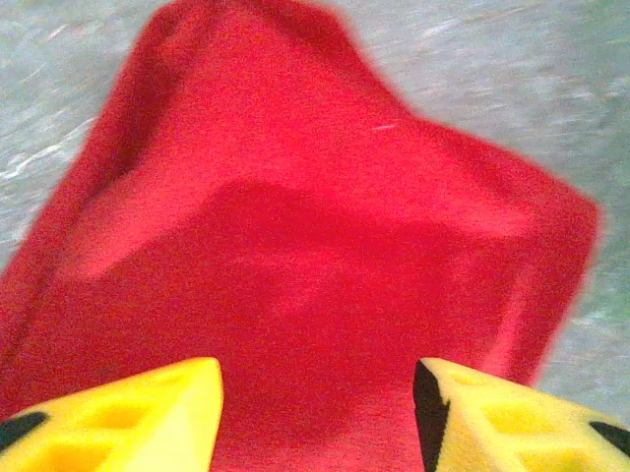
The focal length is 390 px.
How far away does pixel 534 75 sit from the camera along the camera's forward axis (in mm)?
226

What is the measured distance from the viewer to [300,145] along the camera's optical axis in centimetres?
16.1

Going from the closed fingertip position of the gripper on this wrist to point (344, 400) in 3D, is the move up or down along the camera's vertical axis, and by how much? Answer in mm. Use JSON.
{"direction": "down", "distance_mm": 36}

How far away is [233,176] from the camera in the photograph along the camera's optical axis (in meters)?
0.152

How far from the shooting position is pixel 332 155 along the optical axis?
0.546 ft

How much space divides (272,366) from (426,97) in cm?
15.6

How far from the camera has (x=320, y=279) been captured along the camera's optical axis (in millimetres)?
167

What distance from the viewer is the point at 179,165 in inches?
5.68

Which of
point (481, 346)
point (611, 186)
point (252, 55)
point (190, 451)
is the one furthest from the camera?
point (611, 186)

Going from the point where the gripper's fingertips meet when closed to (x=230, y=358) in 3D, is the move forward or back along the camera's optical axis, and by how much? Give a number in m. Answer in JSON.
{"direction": "forward", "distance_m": 0.061}

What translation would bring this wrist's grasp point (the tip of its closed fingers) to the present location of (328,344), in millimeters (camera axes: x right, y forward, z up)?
(7, 75, -12)

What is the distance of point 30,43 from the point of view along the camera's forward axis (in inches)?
5.72

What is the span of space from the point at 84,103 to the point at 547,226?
9.15 inches

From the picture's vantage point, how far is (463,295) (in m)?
0.196

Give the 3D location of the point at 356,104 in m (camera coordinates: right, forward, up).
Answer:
(0.020, 0.169, 0.058)

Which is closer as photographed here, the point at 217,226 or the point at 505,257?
the point at 217,226

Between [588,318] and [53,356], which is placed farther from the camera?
[588,318]

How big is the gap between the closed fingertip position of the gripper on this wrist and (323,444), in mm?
86

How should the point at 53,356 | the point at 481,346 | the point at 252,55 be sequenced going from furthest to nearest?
the point at 481,346
the point at 252,55
the point at 53,356

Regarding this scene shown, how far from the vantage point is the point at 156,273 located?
0.146m

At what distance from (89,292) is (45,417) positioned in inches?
3.21

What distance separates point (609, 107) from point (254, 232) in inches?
9.87

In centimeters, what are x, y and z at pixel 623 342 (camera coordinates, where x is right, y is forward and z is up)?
(23.1, 28.3, -7.8)

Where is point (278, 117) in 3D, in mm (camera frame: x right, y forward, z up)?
(-13, 159, 49)

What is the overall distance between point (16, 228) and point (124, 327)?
0.060 metres

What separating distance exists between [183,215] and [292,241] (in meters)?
0.045

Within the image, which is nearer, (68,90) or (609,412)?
(68,90)
